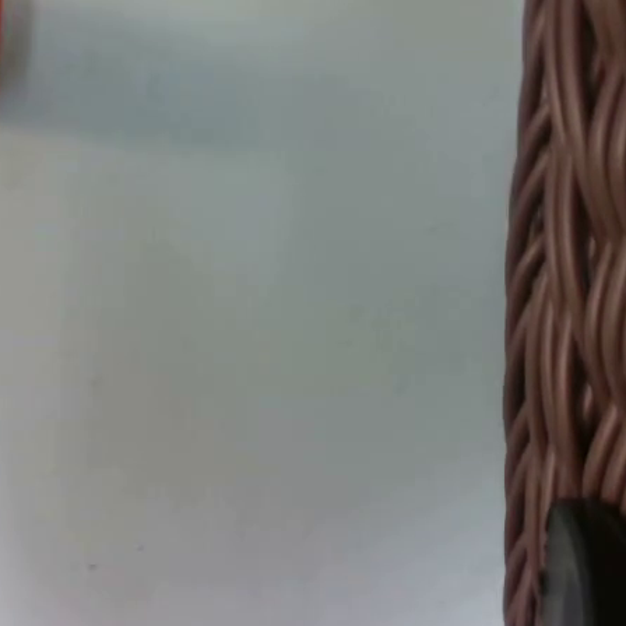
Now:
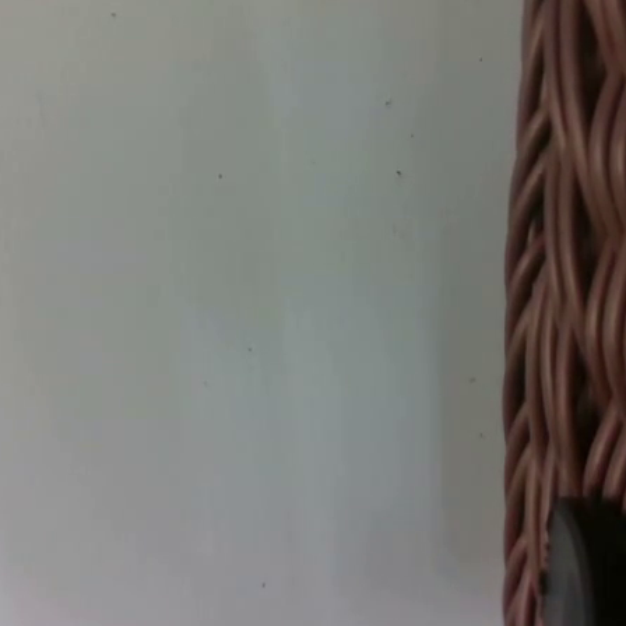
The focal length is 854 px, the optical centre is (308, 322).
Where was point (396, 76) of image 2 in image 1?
out of view
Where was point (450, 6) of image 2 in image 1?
[52, 571]
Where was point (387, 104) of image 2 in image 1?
out of view
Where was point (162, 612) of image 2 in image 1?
out of view
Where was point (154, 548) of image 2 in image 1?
out of view
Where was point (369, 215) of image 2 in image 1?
out of view
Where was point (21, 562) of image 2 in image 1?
out of view
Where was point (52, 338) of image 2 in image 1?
out of view
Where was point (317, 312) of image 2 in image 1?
out of view
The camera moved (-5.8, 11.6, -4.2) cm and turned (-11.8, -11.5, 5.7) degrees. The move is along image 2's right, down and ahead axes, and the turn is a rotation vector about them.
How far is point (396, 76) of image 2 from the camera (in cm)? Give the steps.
In image 1: out of view, so can't triangulate
Depth ≈ 26.0 cm
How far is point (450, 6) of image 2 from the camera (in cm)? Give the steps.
In image 1: (52, 571)
Lens distortion: small
Without the rotation = (52, 571) rotated by (11.8, 11.5, -5.7) degrees = (252, 397)
Parallax in y = 397 − 6 = 391 px
Pixels from centre = 397 − 322 = 75 px
Depth = (focal length × move down − pixels from centre × move ahead) ÷ parallax = (854 × 11.6 − 75 × (-4.2)) ÷ 391 = (9906.4 − (-315)) ÷ 391 = 10221.4 ÷ 391 = 26.1 cm
